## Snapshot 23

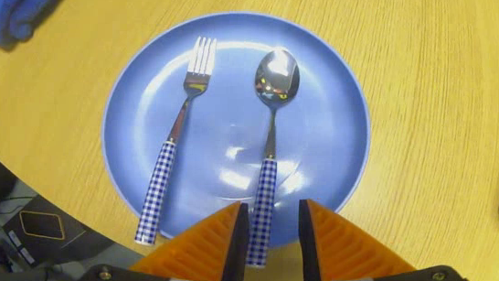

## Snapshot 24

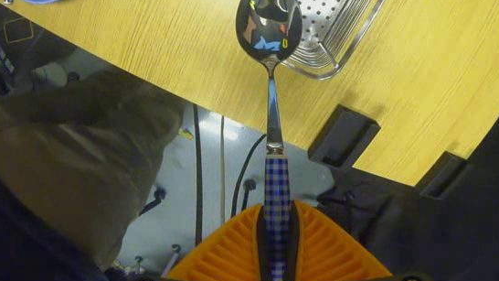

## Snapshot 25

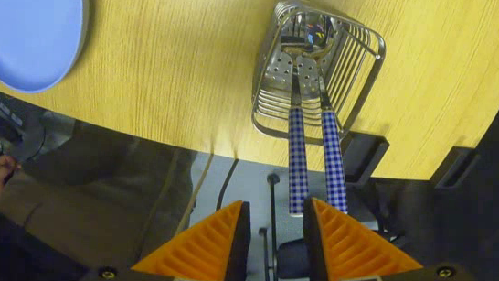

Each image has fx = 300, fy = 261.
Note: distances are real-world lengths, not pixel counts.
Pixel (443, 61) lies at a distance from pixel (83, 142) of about 70 cm.
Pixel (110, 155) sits 58 cm from the camera.
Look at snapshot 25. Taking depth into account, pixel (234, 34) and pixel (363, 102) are 17 cm apart.
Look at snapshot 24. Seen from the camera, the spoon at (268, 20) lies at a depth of 16 cm.
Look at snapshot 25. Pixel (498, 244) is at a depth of 57 cm.
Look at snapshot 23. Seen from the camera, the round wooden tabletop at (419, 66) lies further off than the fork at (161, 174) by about 4 cm.
